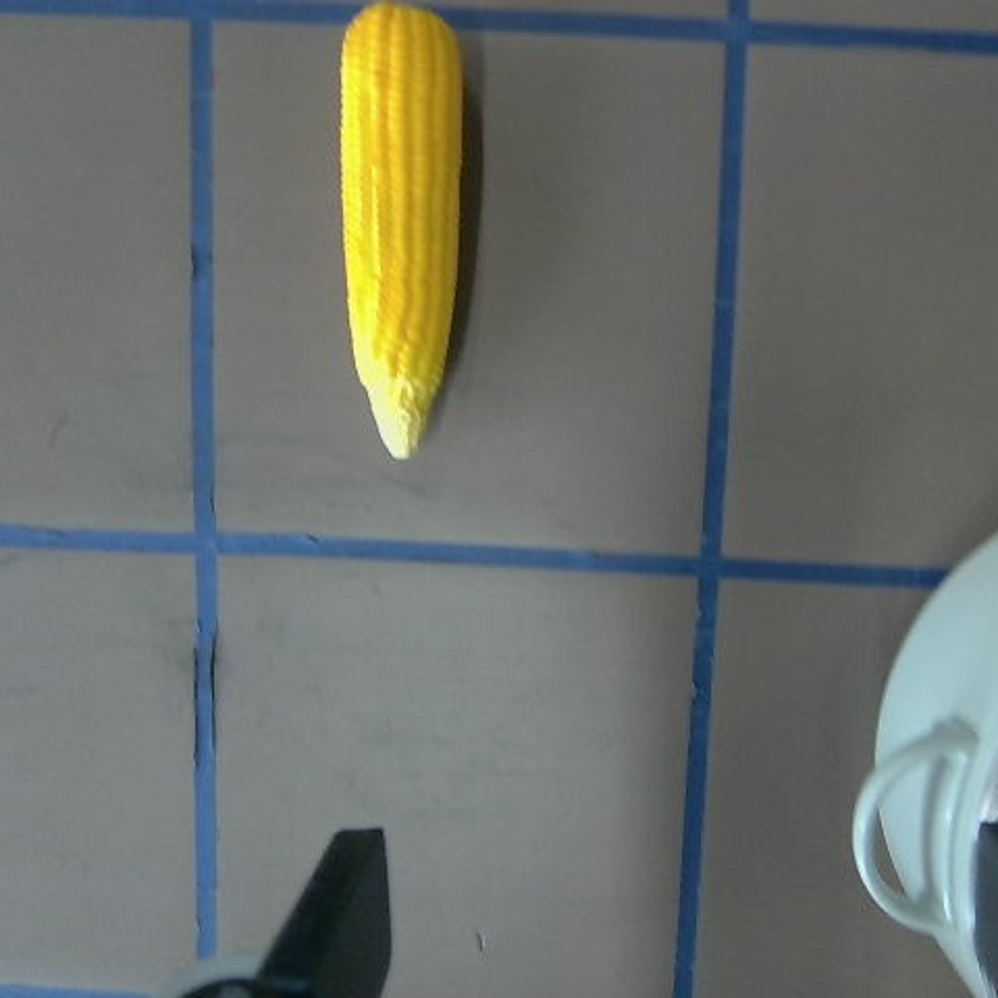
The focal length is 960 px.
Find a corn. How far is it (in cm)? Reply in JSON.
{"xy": [400, 136], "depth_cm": 40.7}
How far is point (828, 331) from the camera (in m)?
0.451
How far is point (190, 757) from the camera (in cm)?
48.4
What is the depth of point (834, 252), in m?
0.446
